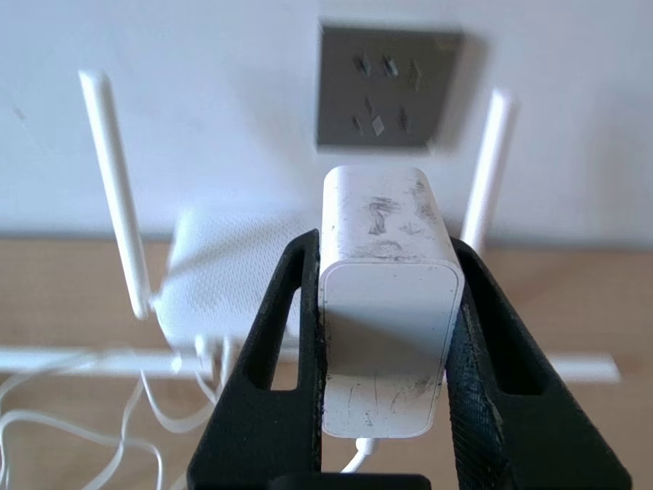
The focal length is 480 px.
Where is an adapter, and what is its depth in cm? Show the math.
Pixel: (390, 315)
Edge pixels: (319, 301), (460, 303)
Apparent span = √((460 - 319)² + (303 - 301)²) = 141 px
Physical span ≈ 2.9 cm
Depth = focal length · physical span / apparent span = 480 · 2.9 / 141 = 9.9 cm
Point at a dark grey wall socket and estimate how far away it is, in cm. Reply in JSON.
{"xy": [384, 87], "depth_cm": 31.0}
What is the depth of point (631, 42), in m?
0.30
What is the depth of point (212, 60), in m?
0.30
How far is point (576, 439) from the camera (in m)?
0.07
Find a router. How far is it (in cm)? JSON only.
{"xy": [220, 271], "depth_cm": 34.7}
